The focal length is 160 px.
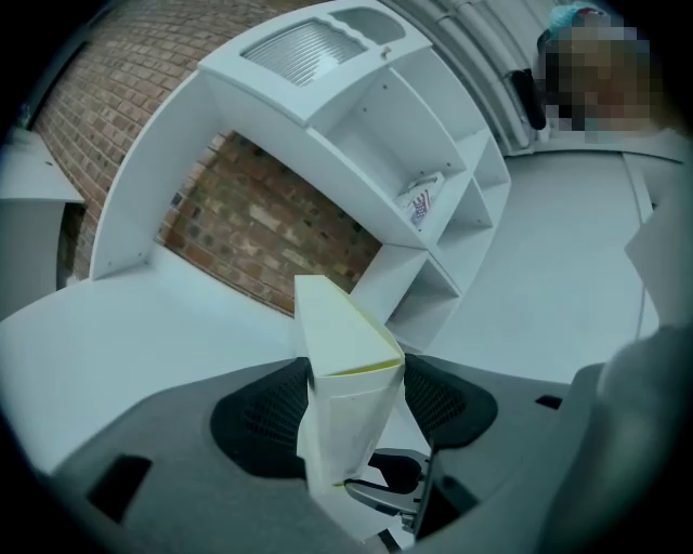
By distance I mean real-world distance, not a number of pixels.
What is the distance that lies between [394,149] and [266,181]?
0.48 m

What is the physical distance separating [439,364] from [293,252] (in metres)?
0.57

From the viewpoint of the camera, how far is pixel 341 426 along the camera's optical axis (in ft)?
0.28

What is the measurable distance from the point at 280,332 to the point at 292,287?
0.17 metres

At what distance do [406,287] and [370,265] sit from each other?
0.669ft

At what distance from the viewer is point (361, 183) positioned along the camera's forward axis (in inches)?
12.34

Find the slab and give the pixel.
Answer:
[341, 335]

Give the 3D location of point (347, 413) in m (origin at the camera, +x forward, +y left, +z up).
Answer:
(0.081, 0.002, -0.081)

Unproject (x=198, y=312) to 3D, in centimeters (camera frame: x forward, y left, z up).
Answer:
(36.5, 43.3, -10.0)

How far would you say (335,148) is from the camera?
261mm

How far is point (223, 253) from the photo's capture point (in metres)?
0.48

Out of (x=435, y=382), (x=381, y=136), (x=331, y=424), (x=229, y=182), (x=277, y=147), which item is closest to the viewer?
(x=435, y=382)

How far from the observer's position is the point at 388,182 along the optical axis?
56.1cm

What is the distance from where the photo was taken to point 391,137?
0.47 meters

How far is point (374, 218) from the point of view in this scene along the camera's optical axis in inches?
17.32

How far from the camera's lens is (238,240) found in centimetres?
48.7

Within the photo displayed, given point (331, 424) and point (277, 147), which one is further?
point (277, 147)

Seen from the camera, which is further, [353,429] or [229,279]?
[229,279]
